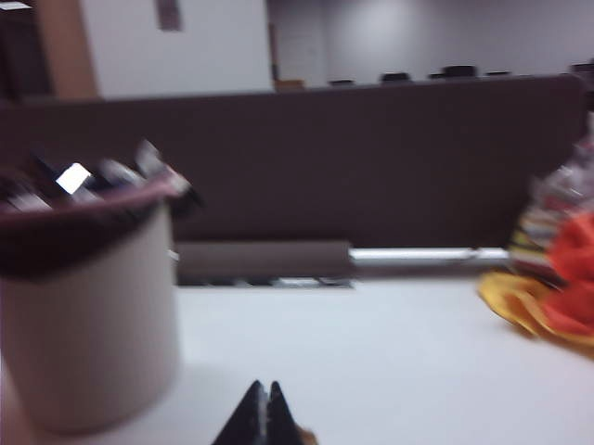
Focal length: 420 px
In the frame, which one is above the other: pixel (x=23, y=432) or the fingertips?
the fingertips
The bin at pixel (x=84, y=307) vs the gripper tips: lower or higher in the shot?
higher
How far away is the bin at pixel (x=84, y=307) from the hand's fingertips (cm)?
38.9
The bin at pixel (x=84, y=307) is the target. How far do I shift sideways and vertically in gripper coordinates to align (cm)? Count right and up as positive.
[-21.2, -21.2]
